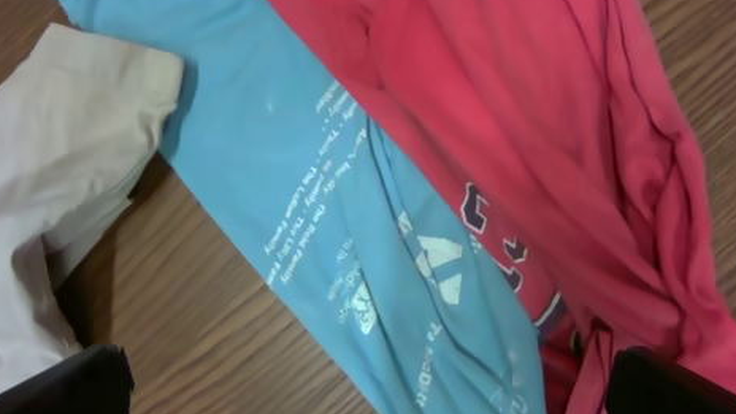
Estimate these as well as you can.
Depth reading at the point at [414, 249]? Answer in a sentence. The estimated depth of the point at [414, 249] from the camera is 30 centimetres.
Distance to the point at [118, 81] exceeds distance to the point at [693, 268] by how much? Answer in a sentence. The depth of the point at [118, 81] minus the depth of the point at [693, 268] comes out to 6 centimetres.
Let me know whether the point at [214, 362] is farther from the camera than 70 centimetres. no
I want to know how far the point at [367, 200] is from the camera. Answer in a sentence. The camera is separated from the point at [367, 200] by 30 centimetres.
